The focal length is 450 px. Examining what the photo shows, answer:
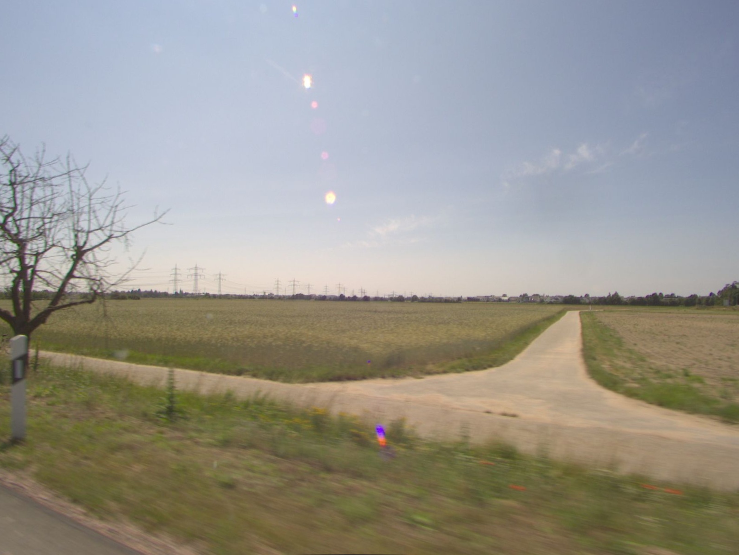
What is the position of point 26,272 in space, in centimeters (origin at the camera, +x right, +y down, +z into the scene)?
(-781, -11, 997)

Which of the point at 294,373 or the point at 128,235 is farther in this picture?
the point at 294,373

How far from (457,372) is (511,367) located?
2.78 metres

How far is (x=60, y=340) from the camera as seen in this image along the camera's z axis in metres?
22.3

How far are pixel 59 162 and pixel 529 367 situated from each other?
53.8ft

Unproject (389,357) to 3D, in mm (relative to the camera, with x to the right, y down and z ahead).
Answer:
(680, 2671, 15805)

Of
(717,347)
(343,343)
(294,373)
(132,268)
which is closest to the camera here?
(132,268)

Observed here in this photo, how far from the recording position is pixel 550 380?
589 inches

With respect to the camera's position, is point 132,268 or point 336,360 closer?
point 132,268

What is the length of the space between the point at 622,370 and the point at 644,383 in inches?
108

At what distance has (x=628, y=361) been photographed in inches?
762

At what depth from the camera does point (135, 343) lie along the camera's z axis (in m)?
19.8

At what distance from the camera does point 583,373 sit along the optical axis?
16.5m

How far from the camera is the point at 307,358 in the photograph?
15217mm

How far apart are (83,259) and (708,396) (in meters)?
16.2

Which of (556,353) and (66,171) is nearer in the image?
(66,171)

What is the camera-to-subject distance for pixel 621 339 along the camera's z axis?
3032 centimetres

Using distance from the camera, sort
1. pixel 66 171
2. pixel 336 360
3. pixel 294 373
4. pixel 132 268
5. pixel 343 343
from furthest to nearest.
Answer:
pixel 343 343 → pixel 336 360 → pixel 294 373 → pixel 66 171 → pixel 132 268

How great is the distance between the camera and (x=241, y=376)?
14.6 m

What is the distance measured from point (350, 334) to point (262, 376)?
21.2ft

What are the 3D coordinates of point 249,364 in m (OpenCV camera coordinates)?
(-4.31, 2.99, 16.01)

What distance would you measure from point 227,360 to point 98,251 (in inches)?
242

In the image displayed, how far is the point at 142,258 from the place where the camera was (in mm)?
11005
